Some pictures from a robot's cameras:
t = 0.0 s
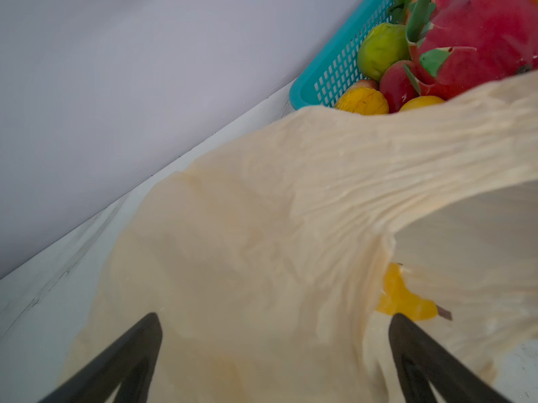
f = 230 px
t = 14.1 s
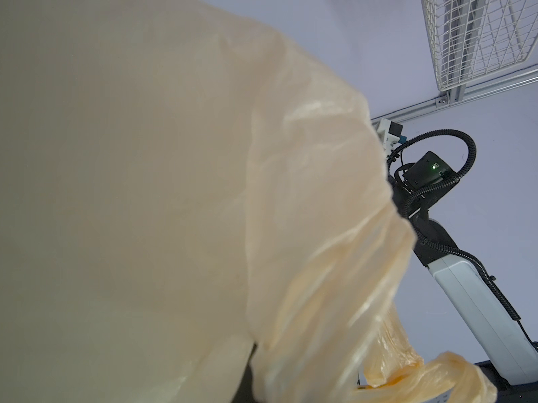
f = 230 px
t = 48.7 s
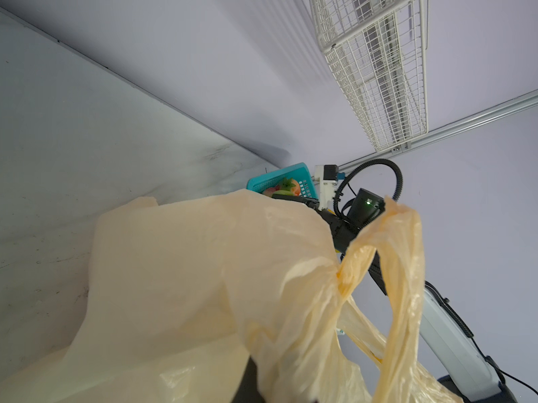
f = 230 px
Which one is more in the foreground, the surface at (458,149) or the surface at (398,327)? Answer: Should be the surface at (398,327).
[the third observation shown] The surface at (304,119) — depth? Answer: Estimated at 0.583 meters.
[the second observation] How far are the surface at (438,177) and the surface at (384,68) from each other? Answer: Straight line: 0.293 meters.
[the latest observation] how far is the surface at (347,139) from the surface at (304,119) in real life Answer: Estimated: 0.204 meters.
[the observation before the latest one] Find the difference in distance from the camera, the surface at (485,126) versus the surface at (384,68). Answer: 0.081 meters farther.
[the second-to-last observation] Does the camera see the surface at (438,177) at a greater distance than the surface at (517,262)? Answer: no
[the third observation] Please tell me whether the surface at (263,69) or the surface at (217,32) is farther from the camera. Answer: The surface at (263,69) sits farther back.
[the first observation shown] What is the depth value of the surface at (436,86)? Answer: 0.201 meters from the camera.
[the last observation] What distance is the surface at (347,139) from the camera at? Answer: The surface at (347,139) sits about 0.713 meters away.
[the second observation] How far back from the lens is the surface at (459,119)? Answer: About 0.631 meters from the camera.
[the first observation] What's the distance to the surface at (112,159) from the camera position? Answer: 0.395 meters, roughly.
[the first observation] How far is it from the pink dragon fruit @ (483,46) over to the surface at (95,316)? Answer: They're about 0.518 meters apart.
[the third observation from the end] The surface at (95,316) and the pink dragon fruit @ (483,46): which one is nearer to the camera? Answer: That would be the pink dragon fruit @ (483,46).
